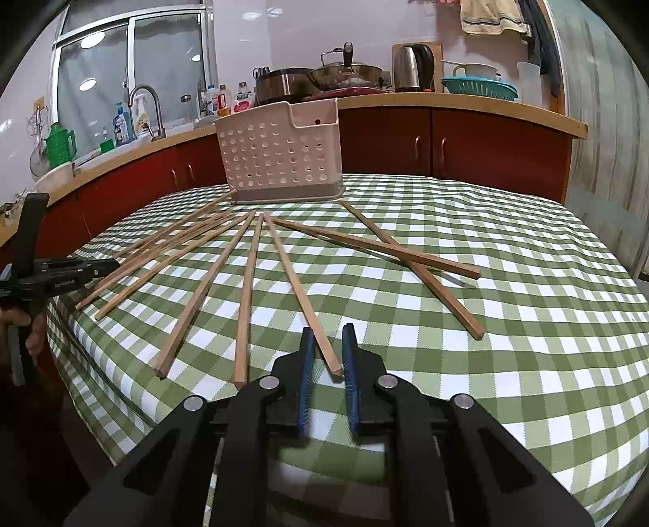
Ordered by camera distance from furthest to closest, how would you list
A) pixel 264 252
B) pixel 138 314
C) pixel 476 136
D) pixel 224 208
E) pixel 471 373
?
pixel 476 136, pixel 224 208, pixel 264 252, pixel 138 314, pixel 471 373

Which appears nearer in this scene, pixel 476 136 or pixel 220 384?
pixel 220 384

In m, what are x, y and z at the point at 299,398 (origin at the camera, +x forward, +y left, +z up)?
(0.074, 0.009, -0.041)

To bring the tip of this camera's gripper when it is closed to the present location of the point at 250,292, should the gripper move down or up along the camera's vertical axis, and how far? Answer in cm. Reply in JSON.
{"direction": "up", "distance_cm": 2.4}

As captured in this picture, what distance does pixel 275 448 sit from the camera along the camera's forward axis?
0.081m

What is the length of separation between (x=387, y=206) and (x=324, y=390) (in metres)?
0.245

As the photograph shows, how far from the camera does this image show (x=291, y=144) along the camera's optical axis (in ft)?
0.969

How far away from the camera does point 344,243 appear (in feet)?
0.719

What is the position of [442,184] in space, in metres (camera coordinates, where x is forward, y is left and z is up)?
(0.367, -0.196, 0.151)

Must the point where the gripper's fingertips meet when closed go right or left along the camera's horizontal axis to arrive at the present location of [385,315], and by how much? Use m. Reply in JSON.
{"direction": "right", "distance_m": 0.034}

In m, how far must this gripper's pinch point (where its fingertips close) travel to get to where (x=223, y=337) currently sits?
0.065

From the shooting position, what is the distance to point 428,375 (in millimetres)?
104

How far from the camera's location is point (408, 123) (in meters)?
0.544

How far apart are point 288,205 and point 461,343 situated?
282 mm

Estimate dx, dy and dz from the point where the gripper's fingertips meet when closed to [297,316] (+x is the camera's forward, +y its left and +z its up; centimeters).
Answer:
(1.9, 1.9, 1.1)

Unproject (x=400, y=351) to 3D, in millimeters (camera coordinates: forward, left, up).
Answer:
(118, -38, -39)

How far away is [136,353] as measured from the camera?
0.409 ft

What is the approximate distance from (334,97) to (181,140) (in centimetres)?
56.8

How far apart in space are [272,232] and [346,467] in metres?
0.225

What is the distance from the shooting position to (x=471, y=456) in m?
0.042

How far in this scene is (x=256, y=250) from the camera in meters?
0.220

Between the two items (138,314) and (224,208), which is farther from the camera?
(224,208)

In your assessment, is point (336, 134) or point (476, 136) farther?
point (476, 136)

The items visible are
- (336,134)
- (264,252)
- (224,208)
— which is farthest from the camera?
(224,208)

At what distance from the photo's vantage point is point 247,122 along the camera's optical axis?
0.938 ft

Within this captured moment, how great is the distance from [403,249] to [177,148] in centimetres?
87.7

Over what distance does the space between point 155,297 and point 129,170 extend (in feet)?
2.400
